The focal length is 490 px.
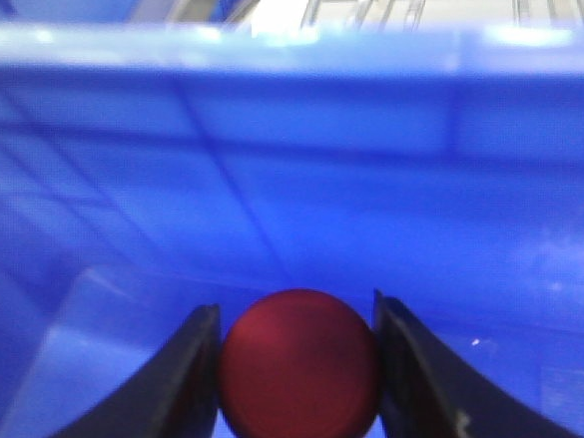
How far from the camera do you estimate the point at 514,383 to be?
0.201m

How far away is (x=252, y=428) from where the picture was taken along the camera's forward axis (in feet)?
0.324

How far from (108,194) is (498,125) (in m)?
0.135

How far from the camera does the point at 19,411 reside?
9.52 inches

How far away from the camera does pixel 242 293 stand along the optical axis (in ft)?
0.795

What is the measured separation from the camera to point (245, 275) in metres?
0.223

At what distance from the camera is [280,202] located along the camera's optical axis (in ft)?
0.500

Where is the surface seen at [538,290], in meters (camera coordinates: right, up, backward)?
(0.082, -0.024, -0.164)

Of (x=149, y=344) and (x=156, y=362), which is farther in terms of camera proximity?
(x=149, y=344)

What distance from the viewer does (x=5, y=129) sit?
155 mm

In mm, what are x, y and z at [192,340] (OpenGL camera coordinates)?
(-19, -23, -95)

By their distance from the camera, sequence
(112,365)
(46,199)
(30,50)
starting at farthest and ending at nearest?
(112,365), (46,199), (30,50)

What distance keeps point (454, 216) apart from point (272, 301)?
0.193 feet

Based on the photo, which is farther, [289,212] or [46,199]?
[46,199]

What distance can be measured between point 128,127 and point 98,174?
0.037 m

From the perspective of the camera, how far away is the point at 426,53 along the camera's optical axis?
97 mm

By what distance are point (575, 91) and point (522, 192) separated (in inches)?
1.34

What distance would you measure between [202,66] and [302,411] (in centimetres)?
7.7

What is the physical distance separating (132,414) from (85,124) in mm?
95

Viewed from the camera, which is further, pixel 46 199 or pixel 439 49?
pixel 46 199

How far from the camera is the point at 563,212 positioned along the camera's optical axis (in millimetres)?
122

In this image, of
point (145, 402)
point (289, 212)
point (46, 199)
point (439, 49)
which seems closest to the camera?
point (145, 402)

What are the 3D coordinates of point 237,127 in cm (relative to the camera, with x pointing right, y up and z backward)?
(-1.4, 2.3, -12.4)
